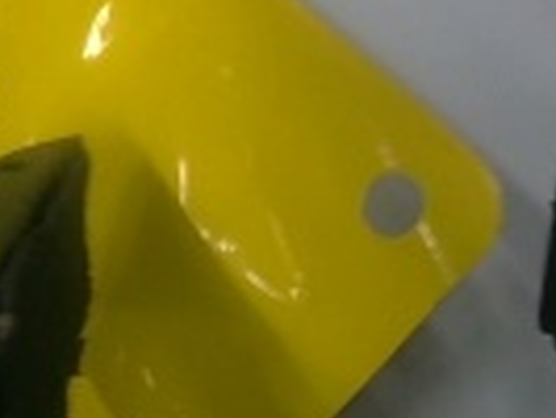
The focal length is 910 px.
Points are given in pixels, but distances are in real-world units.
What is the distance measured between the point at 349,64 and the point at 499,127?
0.99 inches

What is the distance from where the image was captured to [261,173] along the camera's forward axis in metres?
0.111

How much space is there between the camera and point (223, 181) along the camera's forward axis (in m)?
0.110

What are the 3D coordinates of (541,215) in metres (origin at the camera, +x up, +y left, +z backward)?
(-0.001, -0.035, -0.124)

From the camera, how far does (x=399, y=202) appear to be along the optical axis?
11.1 cm

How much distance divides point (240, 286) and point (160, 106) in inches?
0.97

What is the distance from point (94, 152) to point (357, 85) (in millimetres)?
34

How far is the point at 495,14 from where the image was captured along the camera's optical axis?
12.9 centimetres

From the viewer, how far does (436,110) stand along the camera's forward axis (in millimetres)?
127

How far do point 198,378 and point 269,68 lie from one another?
1.53 inches

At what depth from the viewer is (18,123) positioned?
0.115 m

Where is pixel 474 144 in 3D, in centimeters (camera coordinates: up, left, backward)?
(0.9, -2.7, -12.6)

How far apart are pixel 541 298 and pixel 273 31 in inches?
1.84

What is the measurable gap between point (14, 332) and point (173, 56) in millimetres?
55

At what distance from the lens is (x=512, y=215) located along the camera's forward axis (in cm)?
12.4

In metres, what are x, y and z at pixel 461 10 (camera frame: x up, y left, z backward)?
(0.028, -0.026, -0.129)

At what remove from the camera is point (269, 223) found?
10.9 cm

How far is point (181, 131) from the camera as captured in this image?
0.112 meters
